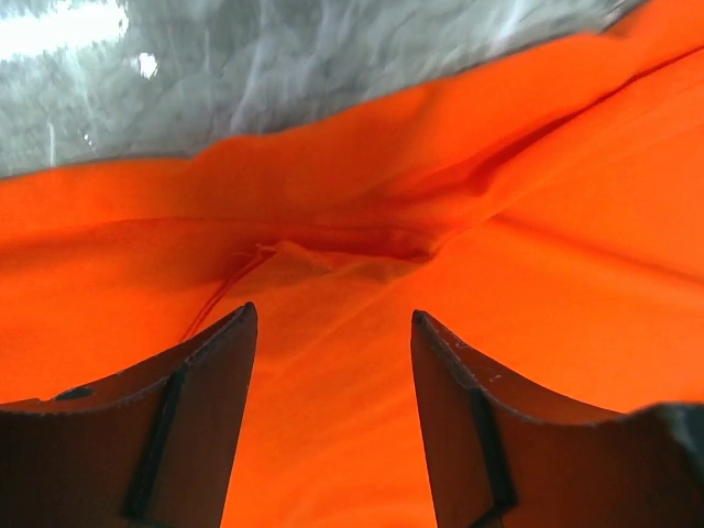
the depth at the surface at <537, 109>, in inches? Approx. 6.7 in.
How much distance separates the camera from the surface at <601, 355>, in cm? Approx. 28.7 cm.
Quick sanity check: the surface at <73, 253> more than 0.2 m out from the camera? No.
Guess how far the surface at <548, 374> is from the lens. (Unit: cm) Approx. 27.7 cm.
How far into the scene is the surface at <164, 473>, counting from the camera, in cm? Approx. 7.9 cm.
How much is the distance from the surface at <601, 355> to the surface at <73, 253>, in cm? Approx. 30.6 cm.
